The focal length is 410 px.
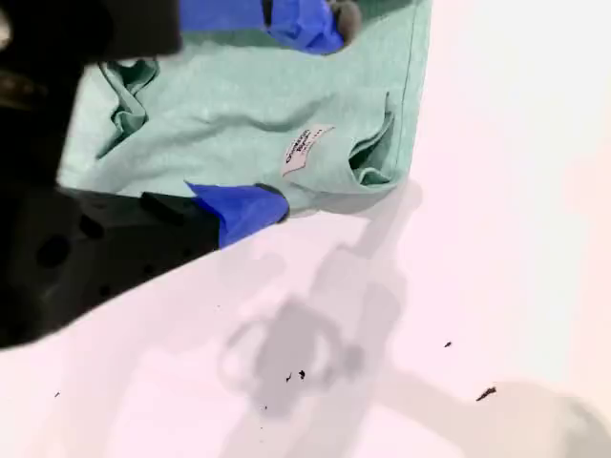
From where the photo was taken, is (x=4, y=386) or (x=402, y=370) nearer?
(x=402, y=370)

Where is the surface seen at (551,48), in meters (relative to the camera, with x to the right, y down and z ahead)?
(0.078, -0.066, 0.147)

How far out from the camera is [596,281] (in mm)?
136

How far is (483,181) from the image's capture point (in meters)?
0.155

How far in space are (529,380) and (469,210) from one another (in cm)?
6.8

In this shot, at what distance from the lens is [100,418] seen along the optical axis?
27.2 centimetres

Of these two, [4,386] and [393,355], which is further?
[4,386]

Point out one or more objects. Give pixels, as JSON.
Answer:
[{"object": "white label", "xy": [307, 150]}]

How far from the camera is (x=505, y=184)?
151 mm

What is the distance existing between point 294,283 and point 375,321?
4.4 cm

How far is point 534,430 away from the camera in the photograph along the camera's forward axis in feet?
0.472

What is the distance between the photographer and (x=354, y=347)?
0.180 metres

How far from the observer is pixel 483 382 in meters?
0.152

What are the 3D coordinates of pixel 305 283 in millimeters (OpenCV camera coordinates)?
(-10, 33, 193)

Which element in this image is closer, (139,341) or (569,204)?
(569,204)

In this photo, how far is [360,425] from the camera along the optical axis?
177 mm

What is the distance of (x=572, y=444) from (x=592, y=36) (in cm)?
14.9

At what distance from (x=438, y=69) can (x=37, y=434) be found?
38.6 centimetres
